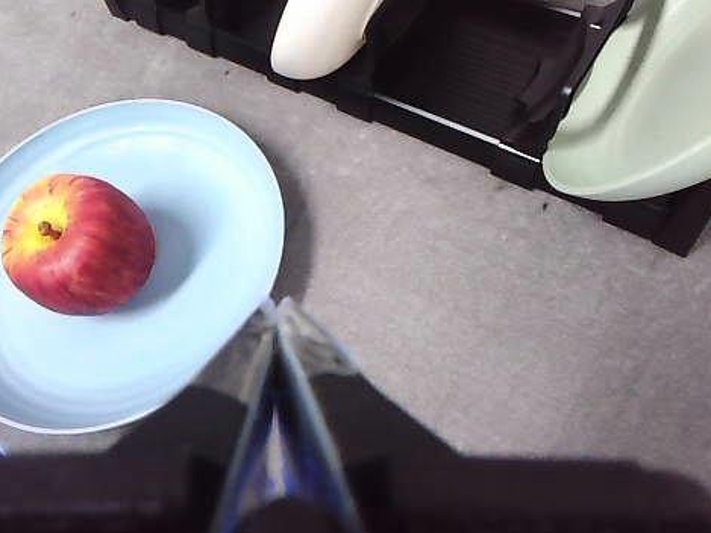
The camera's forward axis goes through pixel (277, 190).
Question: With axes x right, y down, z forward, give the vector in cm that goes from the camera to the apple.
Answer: (-9.6, 2.5, 32.8)

